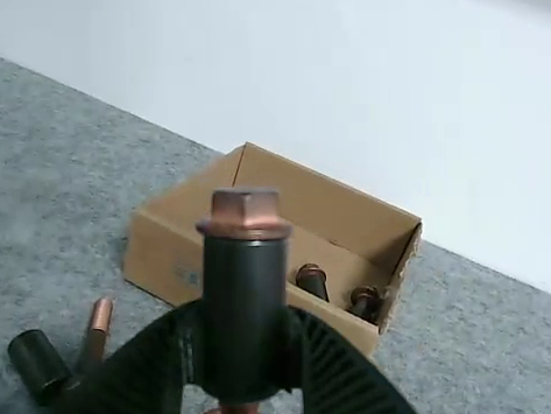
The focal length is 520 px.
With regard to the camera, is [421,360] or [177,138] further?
[177,138]

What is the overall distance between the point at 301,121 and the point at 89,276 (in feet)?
0.797

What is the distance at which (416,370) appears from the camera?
321 millimetres

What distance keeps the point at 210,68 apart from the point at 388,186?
197 mm

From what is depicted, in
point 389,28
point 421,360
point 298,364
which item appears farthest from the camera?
point 389,28

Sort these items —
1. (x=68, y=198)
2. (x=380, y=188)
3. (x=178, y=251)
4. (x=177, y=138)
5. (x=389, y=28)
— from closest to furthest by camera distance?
(x=178, y=251), (x=68, y=198), (x=389, y=28), (x=380, y=188), (x=177, y=138)

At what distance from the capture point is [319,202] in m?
0.414

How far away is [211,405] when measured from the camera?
25.9cm

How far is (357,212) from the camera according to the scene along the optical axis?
40.5cm

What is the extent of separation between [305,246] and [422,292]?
95mm

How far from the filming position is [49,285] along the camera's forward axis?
300 millimetres

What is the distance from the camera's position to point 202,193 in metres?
0.374

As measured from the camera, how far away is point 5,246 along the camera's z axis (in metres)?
0.318

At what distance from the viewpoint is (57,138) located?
0.452 meters

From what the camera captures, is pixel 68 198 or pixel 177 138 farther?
pixel 177 138

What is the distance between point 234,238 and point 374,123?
14.71 inches

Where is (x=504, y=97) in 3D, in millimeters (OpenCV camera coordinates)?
(177, -84, 409)

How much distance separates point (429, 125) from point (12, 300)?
33.2 centimetres

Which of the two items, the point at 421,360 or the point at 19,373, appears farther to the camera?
the point at 421,360

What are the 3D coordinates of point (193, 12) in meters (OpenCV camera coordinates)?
(-0.073, -0.175, 0.477)

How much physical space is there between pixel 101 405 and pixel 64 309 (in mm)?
221

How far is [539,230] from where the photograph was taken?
0.436 meters

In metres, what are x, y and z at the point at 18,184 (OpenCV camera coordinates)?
(-0.184, -0.016, 0.377)
